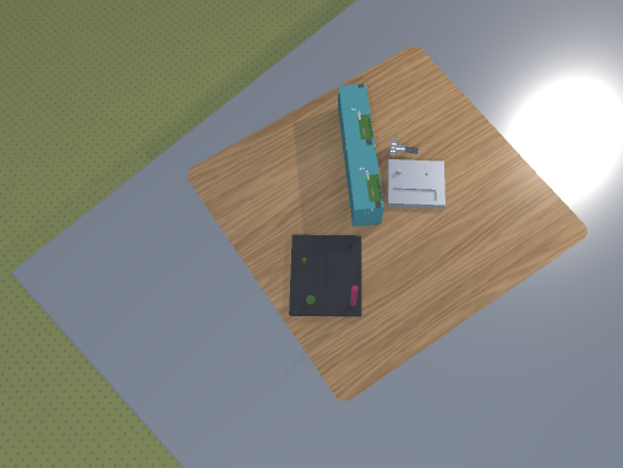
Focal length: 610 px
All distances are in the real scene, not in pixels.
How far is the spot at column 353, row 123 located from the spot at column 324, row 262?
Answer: ~9 inches
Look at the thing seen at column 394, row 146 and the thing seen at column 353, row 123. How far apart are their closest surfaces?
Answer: ~1 inch
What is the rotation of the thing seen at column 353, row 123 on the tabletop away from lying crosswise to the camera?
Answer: ~85 degrees
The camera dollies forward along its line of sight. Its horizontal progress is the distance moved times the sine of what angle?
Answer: ~25 degrees
